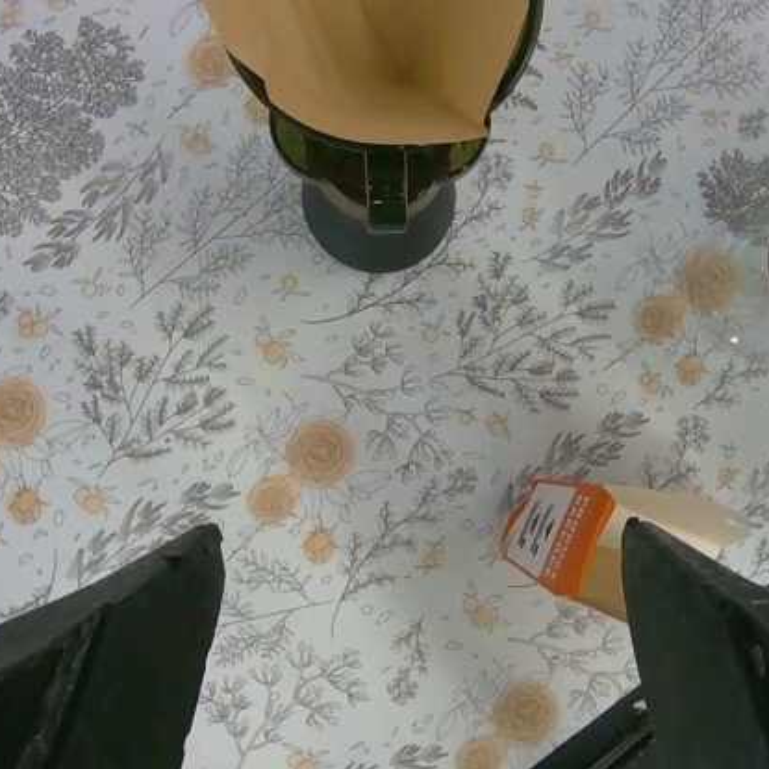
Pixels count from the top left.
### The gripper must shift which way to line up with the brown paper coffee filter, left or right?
Left.

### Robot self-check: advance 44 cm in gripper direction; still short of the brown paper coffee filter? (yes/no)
No.

